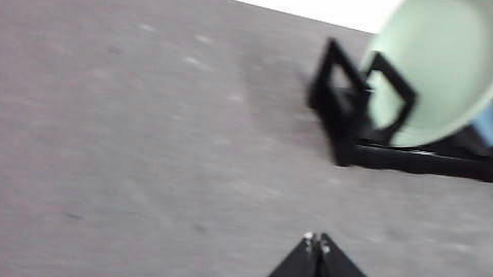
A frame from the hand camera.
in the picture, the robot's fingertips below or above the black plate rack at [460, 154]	below
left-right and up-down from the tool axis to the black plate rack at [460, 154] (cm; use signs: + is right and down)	(15.3, 10.2)
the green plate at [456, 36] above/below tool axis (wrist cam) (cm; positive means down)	-1.9
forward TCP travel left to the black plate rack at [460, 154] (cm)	35.0
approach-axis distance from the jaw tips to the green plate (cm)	36.6
